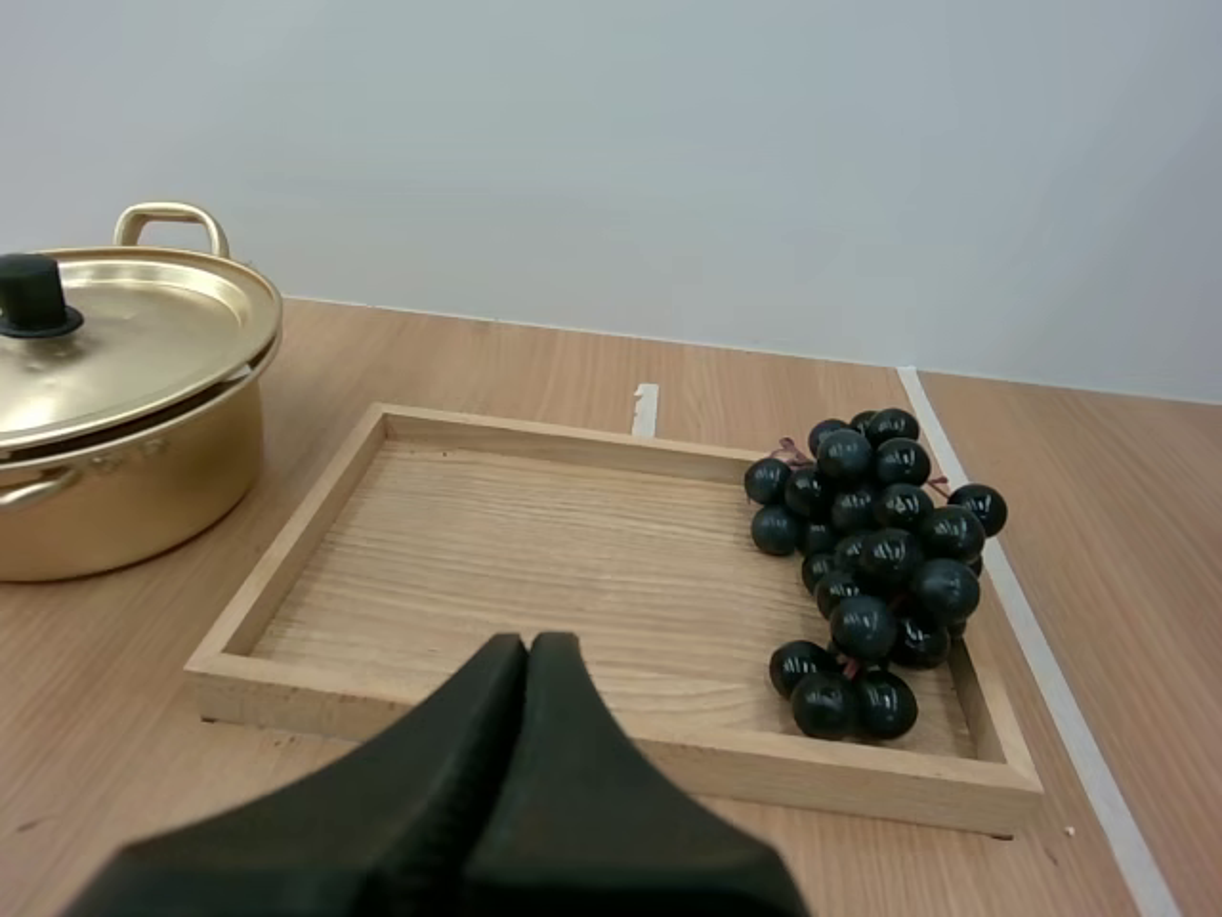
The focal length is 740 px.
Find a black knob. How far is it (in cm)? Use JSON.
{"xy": [35, 310], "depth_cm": 27.3}
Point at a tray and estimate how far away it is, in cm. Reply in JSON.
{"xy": [451, 530], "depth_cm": 31.0}
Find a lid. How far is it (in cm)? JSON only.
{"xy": [121, 329], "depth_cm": 28.9}
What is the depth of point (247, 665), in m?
0.231
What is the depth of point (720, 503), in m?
0.338
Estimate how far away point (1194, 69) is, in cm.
36.5
